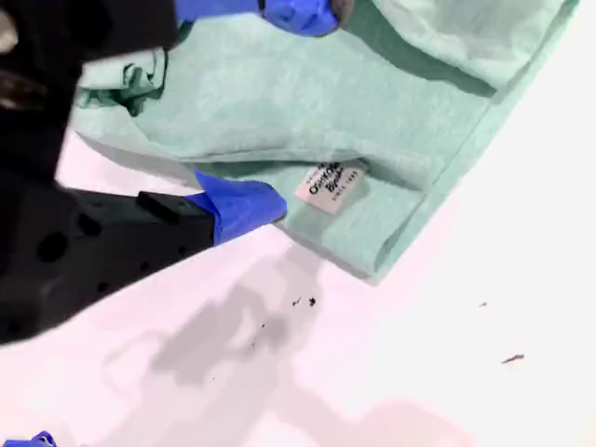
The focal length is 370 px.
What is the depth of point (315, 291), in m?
0.123
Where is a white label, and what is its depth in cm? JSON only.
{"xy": [332, 185], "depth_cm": 12.3}
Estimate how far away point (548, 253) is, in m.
0.103
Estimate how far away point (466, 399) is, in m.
0.102
